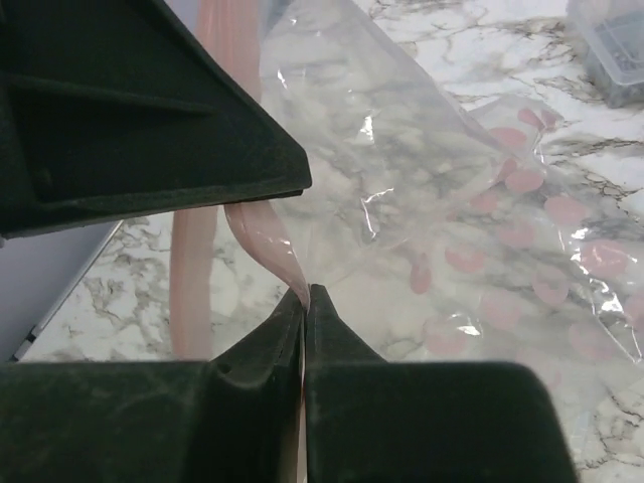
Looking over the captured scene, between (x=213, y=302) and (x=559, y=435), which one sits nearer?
(x=559, y=435)

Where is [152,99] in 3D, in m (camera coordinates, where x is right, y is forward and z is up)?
(-0.039, 0.088, 0.032)

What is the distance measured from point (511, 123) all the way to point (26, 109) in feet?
1.41

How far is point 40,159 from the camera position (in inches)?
2.91

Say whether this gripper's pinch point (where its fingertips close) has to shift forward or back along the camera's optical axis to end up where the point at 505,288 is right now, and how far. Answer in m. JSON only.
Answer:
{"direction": "forward", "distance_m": 0.178}

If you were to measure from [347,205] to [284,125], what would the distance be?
16.0cm

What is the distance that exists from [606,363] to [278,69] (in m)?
0.51

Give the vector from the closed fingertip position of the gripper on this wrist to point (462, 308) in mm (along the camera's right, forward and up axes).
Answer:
(121, 180, -34)

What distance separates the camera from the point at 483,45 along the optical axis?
0.47 meters

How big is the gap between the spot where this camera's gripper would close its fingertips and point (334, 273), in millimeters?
231

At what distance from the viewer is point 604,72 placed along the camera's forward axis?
1.218ft

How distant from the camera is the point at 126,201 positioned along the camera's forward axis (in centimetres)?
7.7

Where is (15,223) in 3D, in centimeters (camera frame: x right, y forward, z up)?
(-5.0, 6.4, 0.3)

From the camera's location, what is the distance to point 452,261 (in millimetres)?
352

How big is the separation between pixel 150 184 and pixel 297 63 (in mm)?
527

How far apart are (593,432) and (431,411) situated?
313 millimetres

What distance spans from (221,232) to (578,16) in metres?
0.44

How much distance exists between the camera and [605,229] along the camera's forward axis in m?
0.33

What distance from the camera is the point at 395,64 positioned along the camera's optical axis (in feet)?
1.64

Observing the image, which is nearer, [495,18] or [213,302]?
[213,302]

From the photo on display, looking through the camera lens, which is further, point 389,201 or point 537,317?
point 389,201

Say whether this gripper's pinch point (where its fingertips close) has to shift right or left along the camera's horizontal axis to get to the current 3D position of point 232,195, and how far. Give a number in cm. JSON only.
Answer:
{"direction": "left", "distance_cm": 1.8}

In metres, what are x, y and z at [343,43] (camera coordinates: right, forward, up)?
(0.027, 0.550, 0.280)

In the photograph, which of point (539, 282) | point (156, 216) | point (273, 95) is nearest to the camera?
point (539, 282)

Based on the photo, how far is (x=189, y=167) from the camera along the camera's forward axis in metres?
0.10

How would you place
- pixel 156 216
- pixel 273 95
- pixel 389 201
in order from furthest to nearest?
1. pixel 273 95
2. pixel 156 216
3. pixel 389 201

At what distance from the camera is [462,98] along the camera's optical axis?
44.0cm
